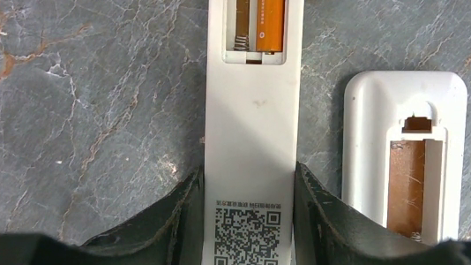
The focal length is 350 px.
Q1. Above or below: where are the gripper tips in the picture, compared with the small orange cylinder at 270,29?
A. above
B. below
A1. B

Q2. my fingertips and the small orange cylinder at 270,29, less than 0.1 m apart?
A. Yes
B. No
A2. A

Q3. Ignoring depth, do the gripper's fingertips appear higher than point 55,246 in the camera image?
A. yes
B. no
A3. A

